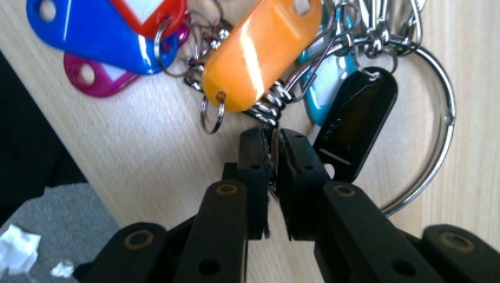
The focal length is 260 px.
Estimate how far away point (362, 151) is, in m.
0.106
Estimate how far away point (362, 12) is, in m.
0.094
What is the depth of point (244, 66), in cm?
8.6
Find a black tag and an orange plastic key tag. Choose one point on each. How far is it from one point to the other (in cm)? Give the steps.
Black tag: at (364, 99), depth ≈ 10.2 cm
Orange plastic key tag: at (263, 46), depth ≈ 8.5 cm
Offset in the image plane ≈ 4.4 cm
Depth offset = 10.2 − 8.5 = 1.7 cm
Straight-line distance = √(offset in the image plane² + depth offset²) = √(4.4² + 1.7²) = 4.7 cm
